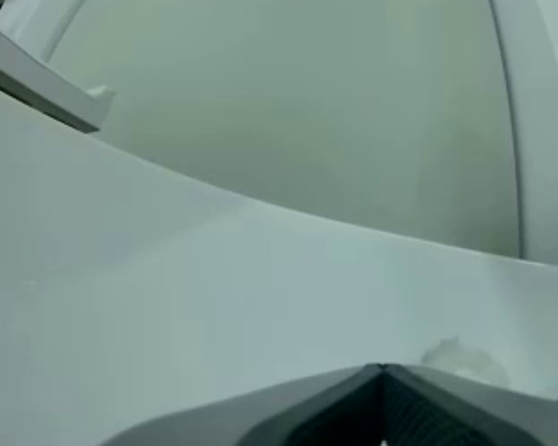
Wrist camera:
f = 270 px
Let me know the depth of the spot at 482,56. Answer in a sentence. The spot at 482,56 is at a depth of 48.3 centimeters.
Quick one: depth of the spot at 450,177? Answer in a sentence. The spot at 450,177 lies at roughly 46.7 centimeters from the camera.
If you stretched a string from the spot at 248,159 straight to the spot at 517,134, how long would it be? Answer in a sentence. The spot at 248,159 and the spot at 517,134 sit about 61.4 centimeters from each other.
What's the 3D distance the spot at 482,56 to the spot at 510,43? Answer in a sentence. The straight-line distance between the spot at 482,56 and the spot at 510,43 is 10.9 centimeters.
